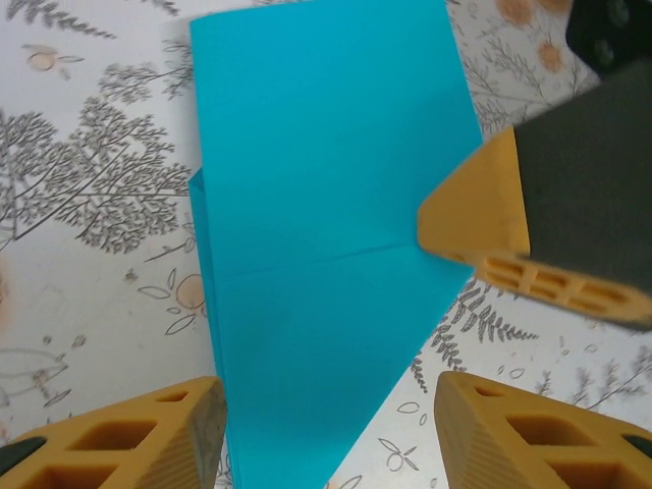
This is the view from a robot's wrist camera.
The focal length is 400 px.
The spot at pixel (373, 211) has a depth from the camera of 14 cm.
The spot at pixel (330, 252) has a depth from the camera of 13 cm.
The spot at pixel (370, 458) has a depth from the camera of 15 cm.
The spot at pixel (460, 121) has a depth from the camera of 14 cm.
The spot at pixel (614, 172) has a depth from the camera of 9 cm.
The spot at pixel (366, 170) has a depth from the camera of 14 cm.
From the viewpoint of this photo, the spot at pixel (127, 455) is 6 cm away.
